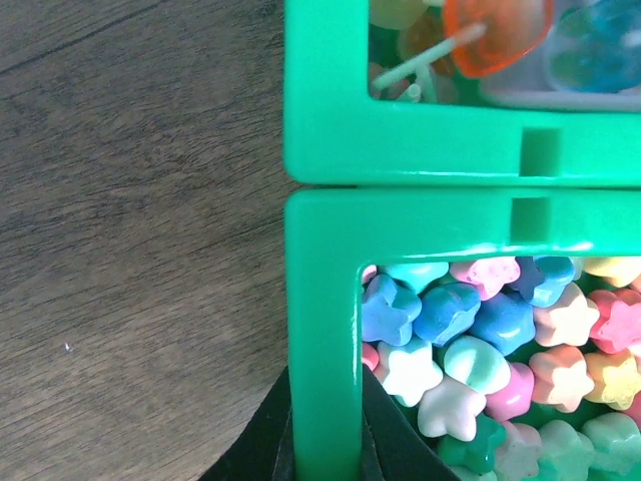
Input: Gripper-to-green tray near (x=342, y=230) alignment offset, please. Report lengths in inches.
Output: right 0.1 in / up 2.0 in
